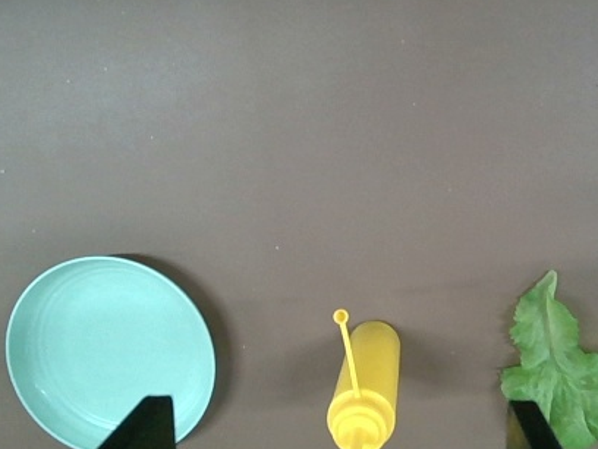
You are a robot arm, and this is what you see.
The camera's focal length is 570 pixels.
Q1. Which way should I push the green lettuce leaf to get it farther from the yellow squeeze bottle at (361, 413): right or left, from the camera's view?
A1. right

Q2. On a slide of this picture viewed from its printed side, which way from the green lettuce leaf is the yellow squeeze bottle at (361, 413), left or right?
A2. left

